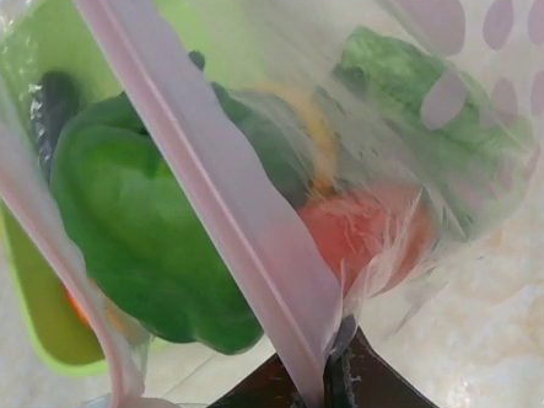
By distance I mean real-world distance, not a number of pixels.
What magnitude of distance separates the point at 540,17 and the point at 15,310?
576 millimetres

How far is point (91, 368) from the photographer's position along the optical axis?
436 mm

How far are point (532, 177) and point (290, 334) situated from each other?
340mm

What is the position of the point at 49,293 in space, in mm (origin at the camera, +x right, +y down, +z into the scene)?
(-196, 80, 496)

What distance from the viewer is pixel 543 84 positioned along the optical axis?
1.258 ft

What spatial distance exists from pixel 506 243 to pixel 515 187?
0.042 metres

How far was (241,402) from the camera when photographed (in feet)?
0.268

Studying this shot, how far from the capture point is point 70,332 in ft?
1.565

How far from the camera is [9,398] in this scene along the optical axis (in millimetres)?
570

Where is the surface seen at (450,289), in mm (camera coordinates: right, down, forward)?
(134, 64, 384)

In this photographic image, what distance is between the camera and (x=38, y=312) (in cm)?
47.5

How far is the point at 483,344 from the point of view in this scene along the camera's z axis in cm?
36.4

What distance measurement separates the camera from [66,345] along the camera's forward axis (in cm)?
46.1

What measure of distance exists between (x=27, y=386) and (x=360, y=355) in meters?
0.552

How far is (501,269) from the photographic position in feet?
1.212

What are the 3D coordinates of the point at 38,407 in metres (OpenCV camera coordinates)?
(-0.231, 0.204, 0.549)
